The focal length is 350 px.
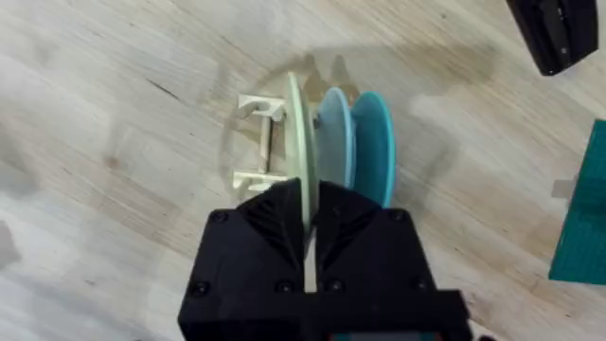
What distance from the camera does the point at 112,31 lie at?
29.3 centimetres

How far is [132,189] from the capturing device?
0.33 m

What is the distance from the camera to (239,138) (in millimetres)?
314

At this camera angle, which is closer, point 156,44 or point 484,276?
point 156,44

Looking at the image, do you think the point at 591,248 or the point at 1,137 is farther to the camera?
the point at 591,248

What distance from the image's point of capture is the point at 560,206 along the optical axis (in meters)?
0.33

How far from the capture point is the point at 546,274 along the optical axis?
0.35 m

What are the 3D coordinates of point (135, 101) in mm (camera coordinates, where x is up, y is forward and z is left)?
(56, 306, 151)

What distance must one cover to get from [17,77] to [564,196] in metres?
0.51

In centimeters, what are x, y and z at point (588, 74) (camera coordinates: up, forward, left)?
(8.0, 30.2, -24.6)

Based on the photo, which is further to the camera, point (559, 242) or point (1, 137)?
point (559, 242)

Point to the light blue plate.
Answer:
(331, 133)

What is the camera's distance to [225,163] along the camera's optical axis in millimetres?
320

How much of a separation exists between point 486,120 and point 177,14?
0.931 feet

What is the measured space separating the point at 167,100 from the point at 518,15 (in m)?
0.31

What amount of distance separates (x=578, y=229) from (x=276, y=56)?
0.33 metres

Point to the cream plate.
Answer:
(299, 133)

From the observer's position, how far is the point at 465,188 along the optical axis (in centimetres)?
32.6

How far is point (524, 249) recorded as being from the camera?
1.118 ft

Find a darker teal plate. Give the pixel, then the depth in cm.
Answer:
[372,137], 22.8 cm

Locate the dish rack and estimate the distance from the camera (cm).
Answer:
(264,142), 30.6 cm
